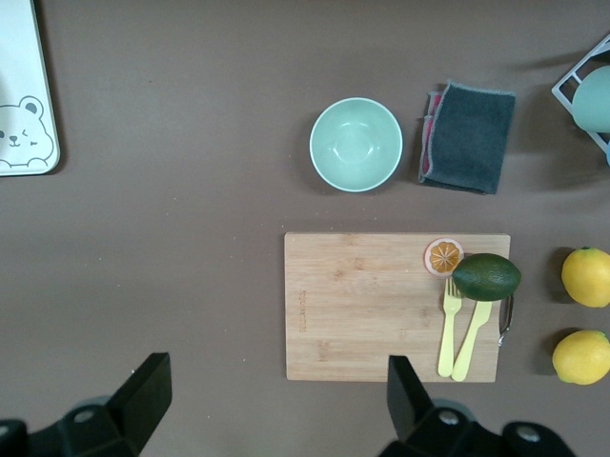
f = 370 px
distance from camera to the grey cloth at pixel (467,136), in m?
Depth: 0.503 metres.

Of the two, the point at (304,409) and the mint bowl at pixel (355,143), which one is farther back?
The point at (304,409), by depth.

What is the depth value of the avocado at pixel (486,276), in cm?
I'd say 48.4 centimetres.

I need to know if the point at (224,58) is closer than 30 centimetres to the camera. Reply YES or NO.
NO

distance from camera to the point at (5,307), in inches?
Maybe 23.5 inches.

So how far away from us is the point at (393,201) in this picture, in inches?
The camera is 21.4 inches from the point at (393,201).

